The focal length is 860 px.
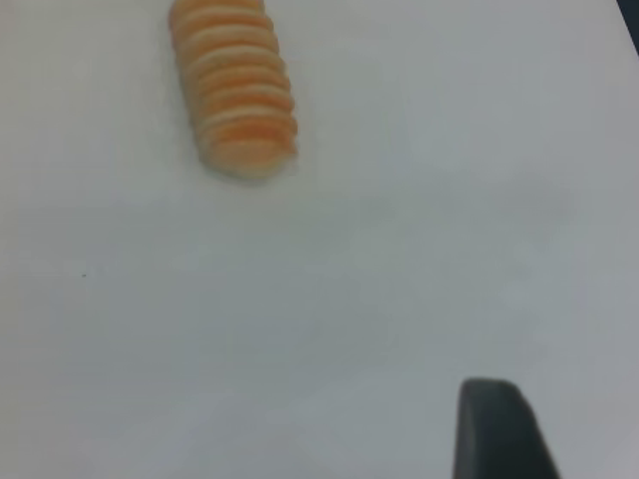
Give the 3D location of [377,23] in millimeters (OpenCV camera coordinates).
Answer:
(39, -147, 581)

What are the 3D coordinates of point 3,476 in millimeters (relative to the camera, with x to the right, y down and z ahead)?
(-152, 115, 412)

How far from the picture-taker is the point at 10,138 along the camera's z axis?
51.1cm

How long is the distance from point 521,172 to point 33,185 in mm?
291

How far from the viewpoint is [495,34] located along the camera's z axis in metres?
0.584

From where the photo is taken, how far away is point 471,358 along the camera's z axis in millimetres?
463

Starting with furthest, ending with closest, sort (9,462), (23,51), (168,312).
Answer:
(23,51), (168,312), (9,462)

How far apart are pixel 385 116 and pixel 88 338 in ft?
0.750

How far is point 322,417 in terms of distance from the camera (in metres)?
0.439

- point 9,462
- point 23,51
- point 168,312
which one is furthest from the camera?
point 23,51

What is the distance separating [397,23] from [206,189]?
0.185m

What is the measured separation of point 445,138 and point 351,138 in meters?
0.058

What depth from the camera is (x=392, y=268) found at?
1.595 feet

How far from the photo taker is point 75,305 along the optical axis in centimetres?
46.0

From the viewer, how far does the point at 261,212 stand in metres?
0.498

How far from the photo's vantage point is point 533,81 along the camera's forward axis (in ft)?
1.854

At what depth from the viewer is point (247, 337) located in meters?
0.458

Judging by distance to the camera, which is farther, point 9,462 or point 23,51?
point 23,51

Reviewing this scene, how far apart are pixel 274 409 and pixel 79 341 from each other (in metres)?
0.109

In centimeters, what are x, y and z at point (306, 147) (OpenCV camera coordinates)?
(-0.8, -5.7, 52.5)

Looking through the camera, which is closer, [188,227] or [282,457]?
[282,457]

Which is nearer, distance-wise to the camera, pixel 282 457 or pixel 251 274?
pixel 282 457

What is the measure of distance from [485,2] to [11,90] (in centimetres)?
32.2
